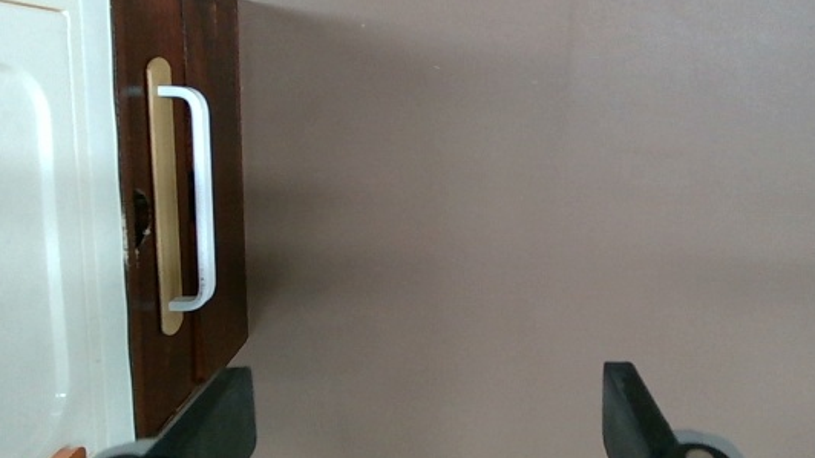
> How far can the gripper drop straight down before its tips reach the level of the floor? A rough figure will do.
roughly 17 in
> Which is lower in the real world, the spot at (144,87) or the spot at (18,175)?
the spot at (144,87)
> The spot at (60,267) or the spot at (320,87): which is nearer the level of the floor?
the spot at (320,87)
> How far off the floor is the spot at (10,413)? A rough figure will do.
roughly 12 in
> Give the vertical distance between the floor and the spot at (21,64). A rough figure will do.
roughly 11 in
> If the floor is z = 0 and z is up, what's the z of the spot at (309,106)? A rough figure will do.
roughly 0 in
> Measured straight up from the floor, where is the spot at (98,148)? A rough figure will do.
roughly 9 in
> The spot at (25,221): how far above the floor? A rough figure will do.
roughly 11 in
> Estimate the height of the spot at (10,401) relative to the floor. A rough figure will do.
roughly 12 in
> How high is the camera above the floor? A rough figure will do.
roughly 23 in
